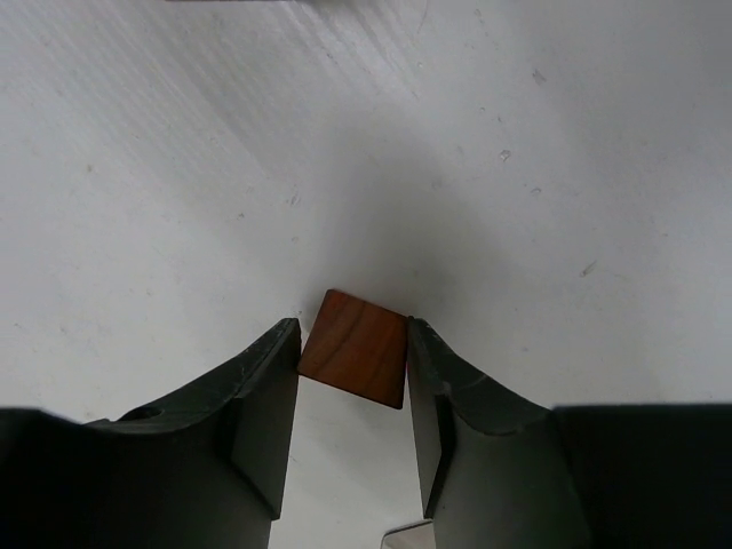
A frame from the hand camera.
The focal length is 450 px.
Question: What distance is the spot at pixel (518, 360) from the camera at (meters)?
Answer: Roughly 0.154 meters from the viewpoint.

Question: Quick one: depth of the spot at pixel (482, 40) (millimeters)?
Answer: Depth: 107 millimeters.

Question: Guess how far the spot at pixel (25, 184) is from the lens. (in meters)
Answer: Close to 0.148 meters.

